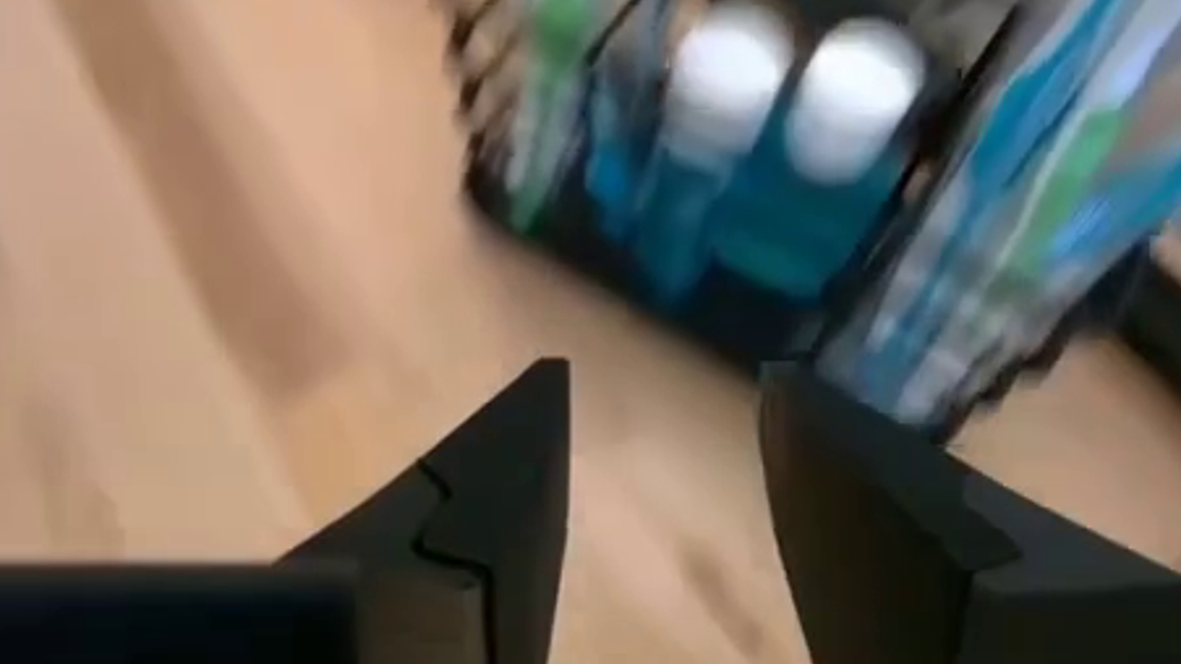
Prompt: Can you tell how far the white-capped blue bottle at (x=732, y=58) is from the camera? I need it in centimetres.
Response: 17.4

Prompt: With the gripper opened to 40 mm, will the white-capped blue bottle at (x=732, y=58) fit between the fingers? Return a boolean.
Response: true

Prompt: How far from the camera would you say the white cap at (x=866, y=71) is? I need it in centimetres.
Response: 17.8

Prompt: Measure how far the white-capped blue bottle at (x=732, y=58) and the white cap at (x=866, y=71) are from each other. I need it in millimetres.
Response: 29

